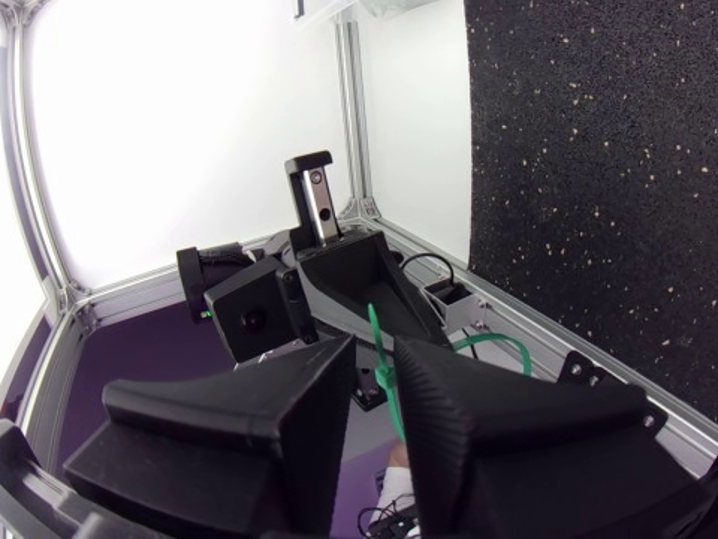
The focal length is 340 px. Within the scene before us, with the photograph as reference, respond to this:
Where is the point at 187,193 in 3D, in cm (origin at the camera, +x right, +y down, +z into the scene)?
(-36.7, -15.6, 64.7)

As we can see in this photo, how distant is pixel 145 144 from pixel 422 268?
608 mm

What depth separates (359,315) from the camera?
140mm

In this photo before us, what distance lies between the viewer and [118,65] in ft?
1.506

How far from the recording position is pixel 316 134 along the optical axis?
72.0cm

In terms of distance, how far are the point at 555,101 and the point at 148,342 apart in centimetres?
243.1

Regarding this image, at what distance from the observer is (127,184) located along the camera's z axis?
575 millimetres

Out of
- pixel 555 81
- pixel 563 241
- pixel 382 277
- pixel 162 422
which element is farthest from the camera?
pixel 563 241

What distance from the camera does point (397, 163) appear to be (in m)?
0.658

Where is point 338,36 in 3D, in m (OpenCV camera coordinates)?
(-0.052, -0.507, 0.618)

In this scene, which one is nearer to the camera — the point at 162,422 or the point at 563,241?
the point at 162,422

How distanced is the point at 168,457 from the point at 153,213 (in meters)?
0.734

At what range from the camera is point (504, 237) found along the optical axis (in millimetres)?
436

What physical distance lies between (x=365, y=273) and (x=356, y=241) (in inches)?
0.66

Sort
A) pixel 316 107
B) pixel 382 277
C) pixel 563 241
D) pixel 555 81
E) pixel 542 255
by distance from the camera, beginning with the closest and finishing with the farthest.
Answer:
pixel 382 277 → pixel 555 81 → pixel 563 241 → pixel 542 255 → pixel 316 107

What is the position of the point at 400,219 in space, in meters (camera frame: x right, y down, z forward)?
(0.087, -0.107, 0.715)

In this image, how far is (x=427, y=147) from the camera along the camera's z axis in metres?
0.550

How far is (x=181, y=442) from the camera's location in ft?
0.131

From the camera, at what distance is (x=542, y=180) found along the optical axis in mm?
348

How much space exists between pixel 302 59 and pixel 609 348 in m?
0.761

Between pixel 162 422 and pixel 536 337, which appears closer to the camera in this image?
pixel 162 422

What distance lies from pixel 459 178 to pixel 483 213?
7.7 cm
